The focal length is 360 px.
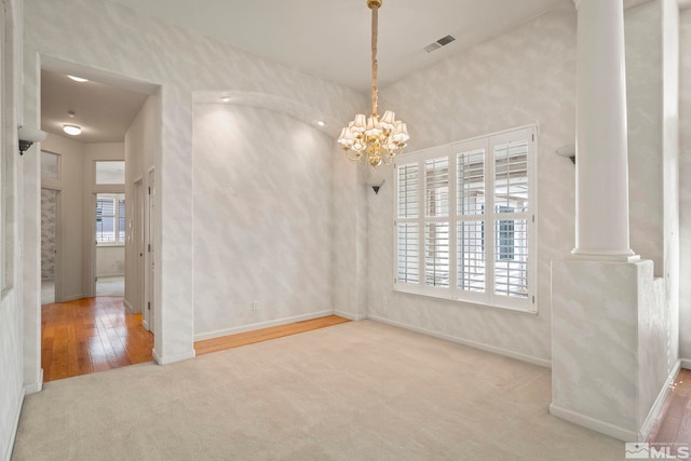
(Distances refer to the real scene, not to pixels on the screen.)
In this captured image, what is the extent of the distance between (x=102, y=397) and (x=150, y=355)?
3.67 ft

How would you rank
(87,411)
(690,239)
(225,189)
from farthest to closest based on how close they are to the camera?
(225,189)
(690,239)
(87,411)

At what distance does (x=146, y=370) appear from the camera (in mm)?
3672

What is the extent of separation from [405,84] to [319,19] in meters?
1.82

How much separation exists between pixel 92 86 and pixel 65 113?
1.63m

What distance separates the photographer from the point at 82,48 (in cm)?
345

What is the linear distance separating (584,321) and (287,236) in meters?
4.06

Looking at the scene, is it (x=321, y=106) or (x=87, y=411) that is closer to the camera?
(x=87, y=411)

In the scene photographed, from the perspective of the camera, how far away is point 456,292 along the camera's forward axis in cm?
462

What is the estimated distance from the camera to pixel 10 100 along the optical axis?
2.68m

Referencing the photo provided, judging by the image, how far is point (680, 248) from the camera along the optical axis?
3.80 m

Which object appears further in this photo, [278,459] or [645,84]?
[645,84]

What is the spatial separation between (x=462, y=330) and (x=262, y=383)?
2.53m

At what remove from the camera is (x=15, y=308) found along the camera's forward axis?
8.87 feet

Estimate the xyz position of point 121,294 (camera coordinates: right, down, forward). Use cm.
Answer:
(-501, 142, 809)

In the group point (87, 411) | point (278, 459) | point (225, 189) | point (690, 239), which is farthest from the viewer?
point (225, 189)

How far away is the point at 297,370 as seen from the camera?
3.66 meters

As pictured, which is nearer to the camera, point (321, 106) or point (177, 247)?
point (177, 247)

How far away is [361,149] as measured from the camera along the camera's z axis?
11.7 feet

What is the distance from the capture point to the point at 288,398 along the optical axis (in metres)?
3.05

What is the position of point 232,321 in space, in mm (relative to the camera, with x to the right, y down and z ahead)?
(-1582, 1272, 5078)

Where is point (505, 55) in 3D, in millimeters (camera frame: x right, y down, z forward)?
(1850, -2019, 4180)

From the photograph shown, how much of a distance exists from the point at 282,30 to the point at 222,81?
93cm
